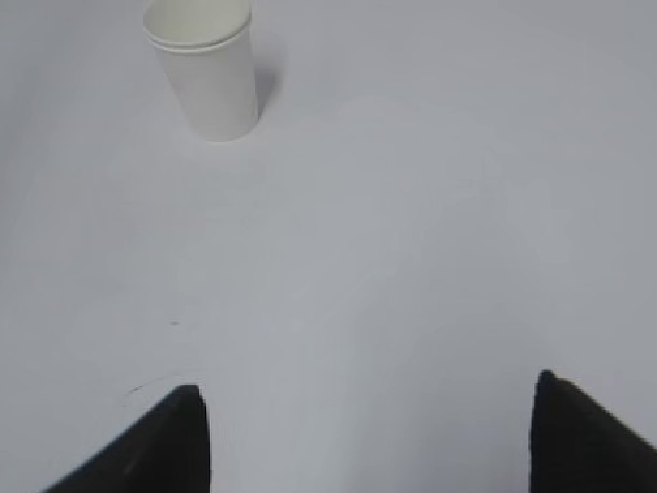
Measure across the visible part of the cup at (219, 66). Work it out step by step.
True size ≈ 6.1 cm
Opposite edges: (165, 73), (255, 63)
Size in pixels = √((255 - 165)² + (73 - 63)²) = 91 px
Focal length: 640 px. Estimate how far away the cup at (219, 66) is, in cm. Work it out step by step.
Depth = focal length × true size / size in pixels = 640 × 6.1 / 91 = 42.9 cm
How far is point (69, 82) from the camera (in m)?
0.54
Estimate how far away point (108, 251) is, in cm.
42.5
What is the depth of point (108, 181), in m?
0.47
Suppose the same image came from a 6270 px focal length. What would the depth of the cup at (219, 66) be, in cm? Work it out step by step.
Depth = focal length × true size / size in pixels = 6270 × 6.1 / 91 = 420.3 cm
